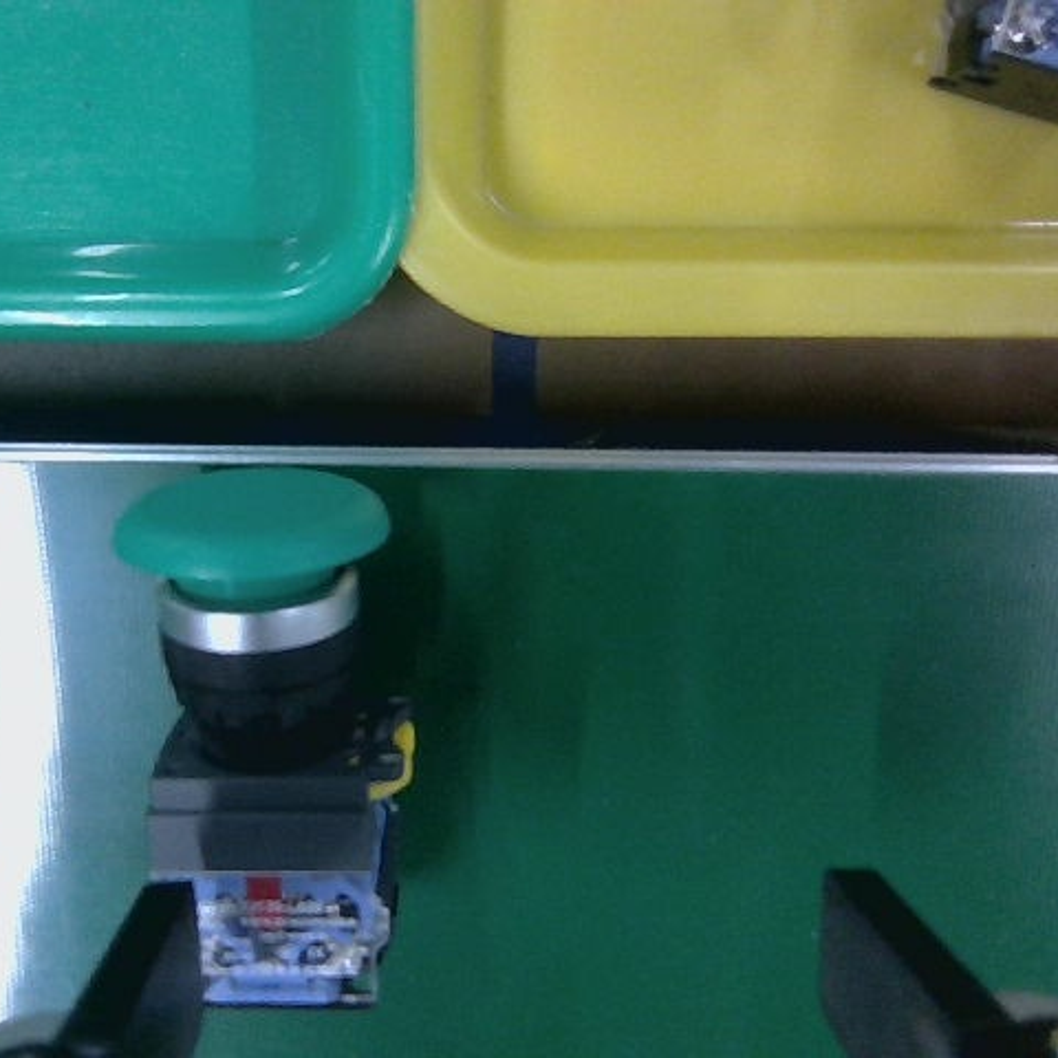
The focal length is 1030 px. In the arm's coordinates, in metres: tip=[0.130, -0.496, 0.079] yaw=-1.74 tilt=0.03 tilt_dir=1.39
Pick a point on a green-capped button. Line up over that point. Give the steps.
Green-capped button: pixel (243, 538)
Where the gripper would land: (499, 852)
Gap right in the picture ≈ -0.034 m
Gap up in the picture ≈ 0.059 m
Picture right, in the arm's axes = (cos(yaw), sin(yaw)) = (cos(-1.74), sin(-1.74)) = (-0.168, -0.986)
Picture up, in the arm's axes = (-sin(yaw), cos(yaw)) = (0.986, -0.168)
Move = gap right · picture right + gap up · picture up = -0.034 · (-0.168, -0.986) + 0.059 · (0.986, -0.168) = (0.064, 0.024) m
Goal = tip + move = (0.130, -0.496) + (0.064, 0.024) = (0.194, -0.472) m
Length of the move = √(0.064² + 0.024²) = 0.068 m
Lined up before moving (within 0.02 m)? 0.068 ≥ 0.02, so no
